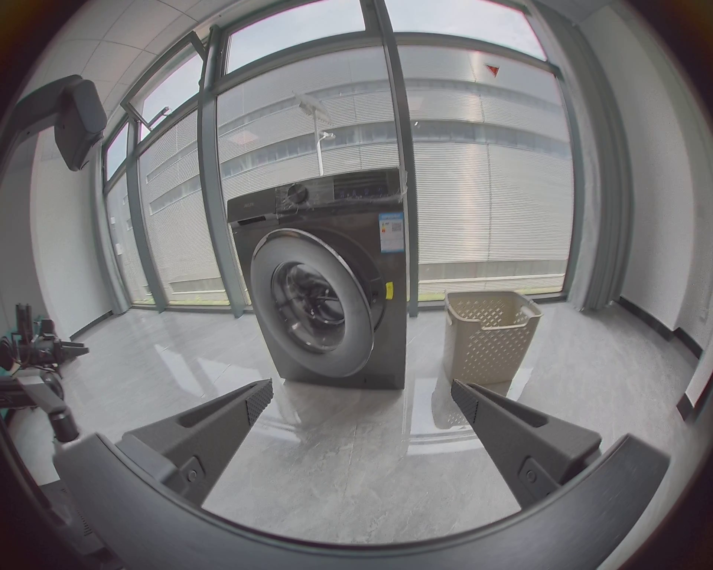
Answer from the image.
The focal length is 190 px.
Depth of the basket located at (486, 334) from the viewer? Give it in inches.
Looks like 23.9 in.
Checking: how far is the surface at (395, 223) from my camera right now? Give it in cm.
The surface at (395, 223) sits about 51.2 cm away.
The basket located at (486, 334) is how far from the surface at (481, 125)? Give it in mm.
About 1266 mm.
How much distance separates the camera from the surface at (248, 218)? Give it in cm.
That's 56.0 cm.
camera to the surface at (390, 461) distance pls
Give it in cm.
Close to 48.6 cm.
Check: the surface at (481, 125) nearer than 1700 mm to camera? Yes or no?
yes
